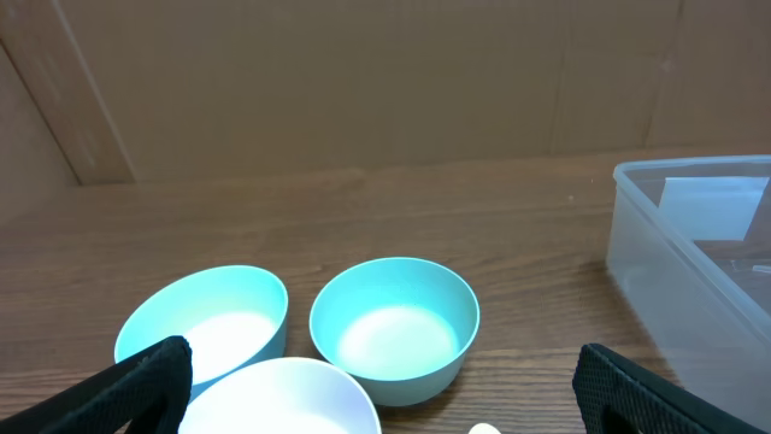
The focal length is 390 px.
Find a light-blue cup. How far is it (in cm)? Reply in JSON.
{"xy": [394, 312], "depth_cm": 33.2}
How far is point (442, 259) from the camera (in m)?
0.40
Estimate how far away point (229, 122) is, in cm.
58.1
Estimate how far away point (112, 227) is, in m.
0.51
